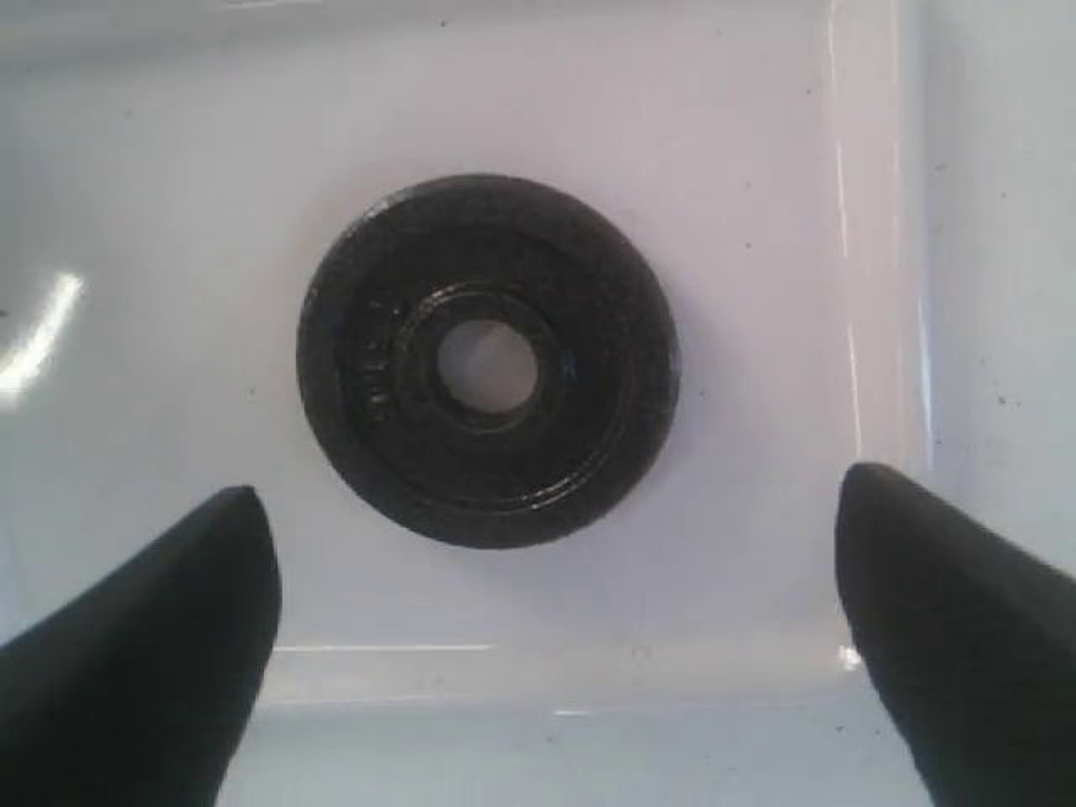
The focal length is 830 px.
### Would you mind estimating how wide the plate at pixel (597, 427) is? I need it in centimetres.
The plate at pixel (597, 427): about 9.3 cm.

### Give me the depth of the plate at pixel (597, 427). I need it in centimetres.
About 19.9 cm.

